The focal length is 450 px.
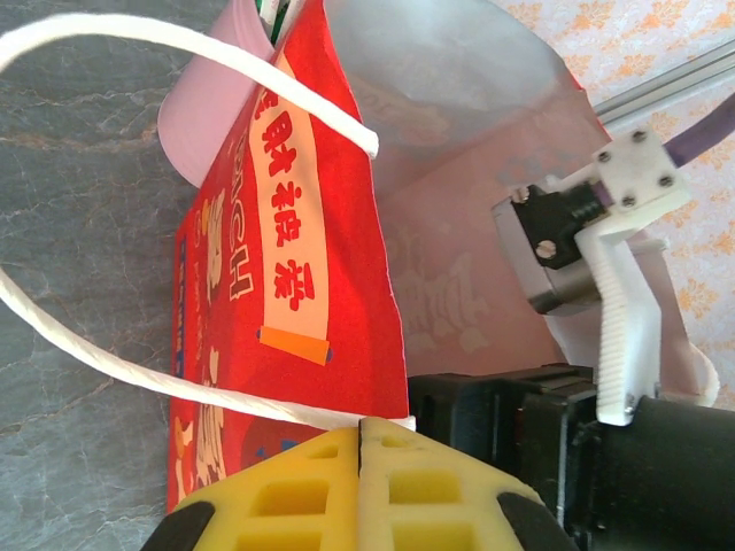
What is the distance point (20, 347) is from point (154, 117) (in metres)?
0.191

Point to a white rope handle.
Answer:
(140, 26)

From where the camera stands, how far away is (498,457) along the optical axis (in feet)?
0.363

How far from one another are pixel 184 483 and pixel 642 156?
0.847ft

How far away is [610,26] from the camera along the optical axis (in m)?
0.625

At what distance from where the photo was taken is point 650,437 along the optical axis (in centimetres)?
11.2

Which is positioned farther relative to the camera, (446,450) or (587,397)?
(587,397)

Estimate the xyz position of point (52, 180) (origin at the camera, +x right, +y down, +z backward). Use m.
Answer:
(-0.206, -0.064, -0.297)

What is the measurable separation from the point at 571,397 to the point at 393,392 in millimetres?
42

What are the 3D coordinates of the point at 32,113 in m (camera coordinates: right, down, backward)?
(-0.219, -0.109, -0.297)

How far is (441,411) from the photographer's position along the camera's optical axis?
0.335 ft

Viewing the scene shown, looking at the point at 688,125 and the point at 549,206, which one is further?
the point at 688,125

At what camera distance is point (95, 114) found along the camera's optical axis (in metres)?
0.323

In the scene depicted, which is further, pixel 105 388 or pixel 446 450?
pixel 105 388

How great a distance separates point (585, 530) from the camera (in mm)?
112

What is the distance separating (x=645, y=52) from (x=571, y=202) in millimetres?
725

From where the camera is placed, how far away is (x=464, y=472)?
0.069 m

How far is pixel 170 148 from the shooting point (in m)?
0.344
